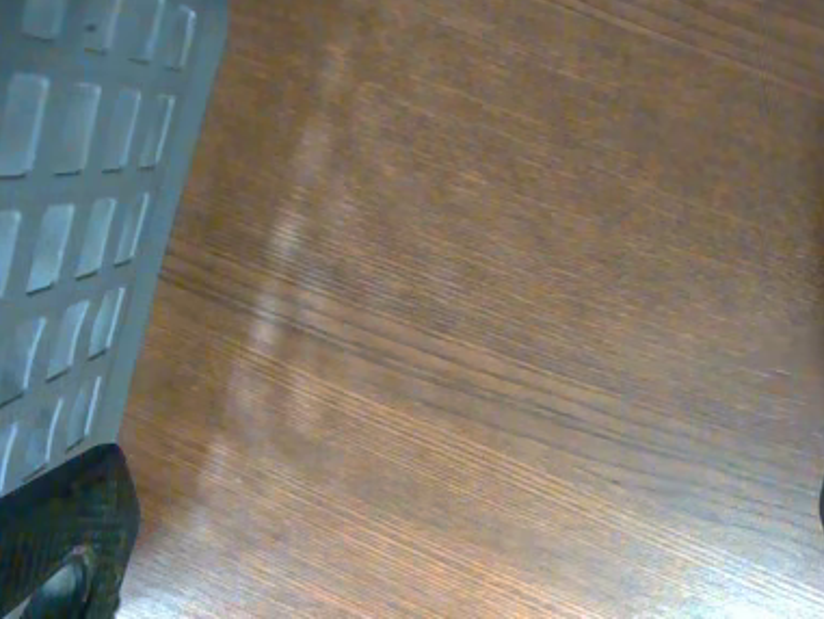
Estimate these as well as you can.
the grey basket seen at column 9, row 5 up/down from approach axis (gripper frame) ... Up: 0.05 metres
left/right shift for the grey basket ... Left: 0.11 metres
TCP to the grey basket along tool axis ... 0.10 metres
